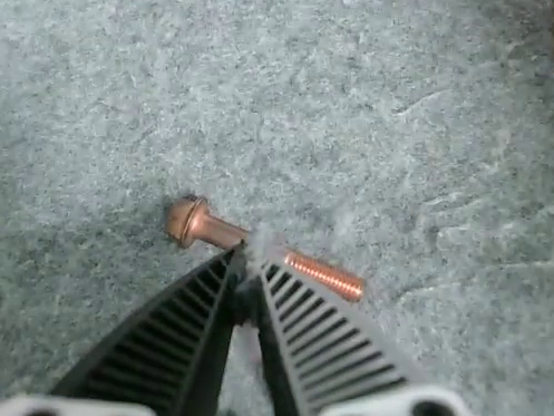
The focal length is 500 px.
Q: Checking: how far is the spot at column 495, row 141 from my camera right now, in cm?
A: Roughly 20.5 cm.
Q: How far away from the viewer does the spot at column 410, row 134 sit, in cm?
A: Roughly 20.7 cm.
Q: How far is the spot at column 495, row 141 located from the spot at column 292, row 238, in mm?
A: Roughly 92 mm.
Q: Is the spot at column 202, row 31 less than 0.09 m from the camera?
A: No.
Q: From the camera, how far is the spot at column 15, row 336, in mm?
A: Roughly 182 mm.
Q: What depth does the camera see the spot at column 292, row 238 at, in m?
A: Roughly 0.193 m.
